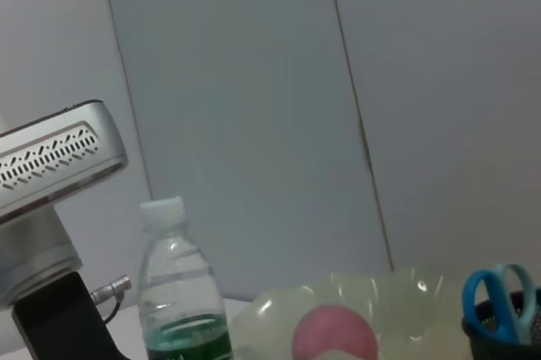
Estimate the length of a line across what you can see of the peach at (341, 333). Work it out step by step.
Real size ≈ 6.4 cm
Edges: (292, 339), (372, 330)
Size in pixels = √((372 − 292)² + (339 − 330)²) = 81 px
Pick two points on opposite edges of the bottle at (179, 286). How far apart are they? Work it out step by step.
Real size ≈ 5.5 cm
Edges: (139, 293), (215, 281)
Size in pixels = √((215 − 139)² + (293 − 281)²) = 77 px
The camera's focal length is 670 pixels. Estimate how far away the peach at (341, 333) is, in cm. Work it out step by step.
Distance from the camera = focal length × real size / size in pixels = 670 × 6.4 / 81 = 52.9 cm
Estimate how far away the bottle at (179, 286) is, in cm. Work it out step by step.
Distance from the camera = focal length × real size / size in pixels = 670 × 5.5 / 77 = 47.9 cm
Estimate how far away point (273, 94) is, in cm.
75.0
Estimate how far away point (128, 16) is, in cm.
95.4
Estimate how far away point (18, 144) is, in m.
0.399
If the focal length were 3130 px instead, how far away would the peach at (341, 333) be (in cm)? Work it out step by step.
Distance from the camera = focal length × real size / size in pixels = 3130 × 6.4 / 81 = 247.3 cm
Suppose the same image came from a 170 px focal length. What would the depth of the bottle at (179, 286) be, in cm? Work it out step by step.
Distance from the camera = focal length × real size / size in pixels = 170 × 5.5 / 77 = 12.1 cm
